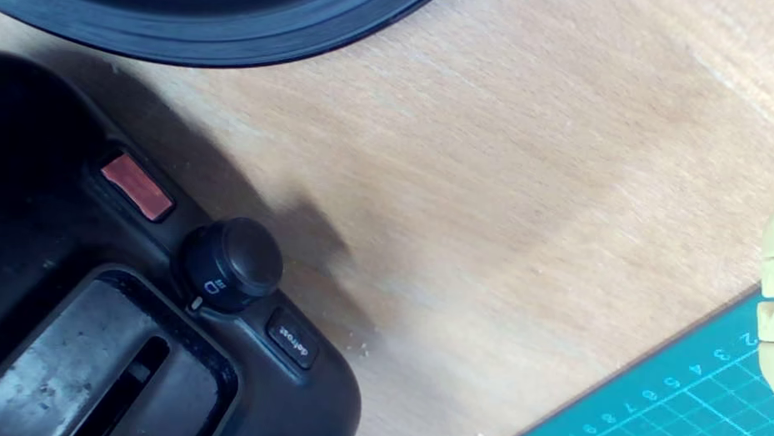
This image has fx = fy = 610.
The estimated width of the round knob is 40 millimetres.
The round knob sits 256 millimetres from the camera.
